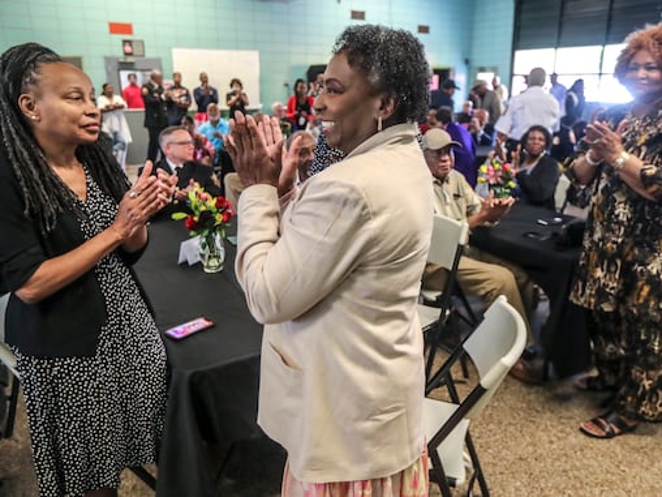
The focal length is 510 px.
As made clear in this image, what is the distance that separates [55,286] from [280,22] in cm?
1038

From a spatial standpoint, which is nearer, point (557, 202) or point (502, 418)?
point (502, 418)

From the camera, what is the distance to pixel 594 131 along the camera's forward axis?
1991mm

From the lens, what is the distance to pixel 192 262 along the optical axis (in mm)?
2181

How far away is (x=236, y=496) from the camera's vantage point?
194 centimetres

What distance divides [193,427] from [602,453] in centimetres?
172

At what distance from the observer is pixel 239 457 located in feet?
7.03

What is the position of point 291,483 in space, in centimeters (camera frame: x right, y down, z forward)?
(-8, 48, 106)

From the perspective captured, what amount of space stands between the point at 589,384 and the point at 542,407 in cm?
32

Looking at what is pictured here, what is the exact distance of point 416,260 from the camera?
891 mm

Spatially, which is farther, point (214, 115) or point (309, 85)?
point (309, 85)

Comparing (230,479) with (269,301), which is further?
(230,479)

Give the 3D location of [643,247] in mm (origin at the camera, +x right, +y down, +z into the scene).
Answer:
(1242, -5, 1996)

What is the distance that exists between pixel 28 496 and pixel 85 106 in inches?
62.0

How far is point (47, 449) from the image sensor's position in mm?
1310

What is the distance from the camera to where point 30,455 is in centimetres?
220

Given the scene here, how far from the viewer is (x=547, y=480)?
1978 mm

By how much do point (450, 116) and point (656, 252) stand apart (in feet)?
11.5

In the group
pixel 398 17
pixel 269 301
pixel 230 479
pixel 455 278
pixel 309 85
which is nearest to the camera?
pixel 269 301

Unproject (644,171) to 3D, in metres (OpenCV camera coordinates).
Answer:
(1.17, -0.29, 1.87)

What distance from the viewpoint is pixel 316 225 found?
0.81 metres

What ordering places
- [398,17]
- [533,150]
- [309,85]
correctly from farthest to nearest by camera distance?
[398,17]
[309,85]
[533,150]

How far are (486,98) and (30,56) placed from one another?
829cm
